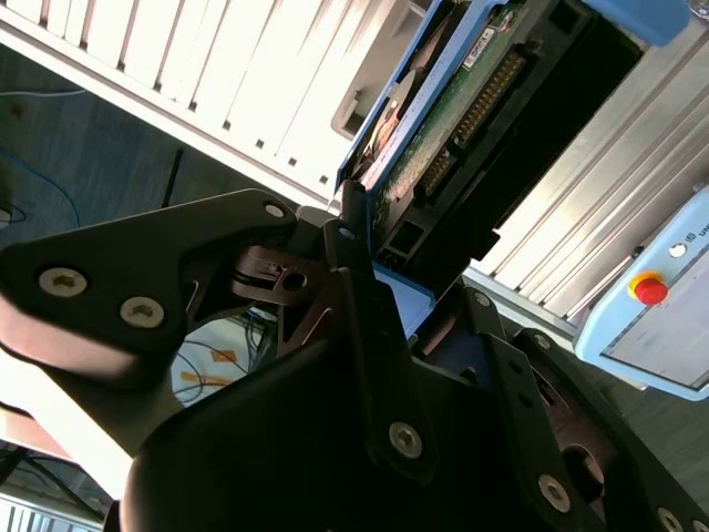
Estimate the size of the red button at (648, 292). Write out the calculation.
Actual size ~ 3.0 cm
Opposite edges: (640, 301), (660, 281)
Size in pixels = sqrt((660 - 640)**2 + (301 - 281)**2) = 28 px
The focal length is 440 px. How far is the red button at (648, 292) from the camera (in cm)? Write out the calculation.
Distance from the camera = focal length * actual size / size in pixels = 440 * 3.0 / 28 = 47.1 cm
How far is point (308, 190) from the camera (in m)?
0.510
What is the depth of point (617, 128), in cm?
44.5
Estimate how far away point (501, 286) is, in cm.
55.1
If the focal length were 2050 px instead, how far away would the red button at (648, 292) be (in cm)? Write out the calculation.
Distance from the camera = focal length * actual size / size in pixels = 2050 * 3.0 / 28 = 219.6 cm
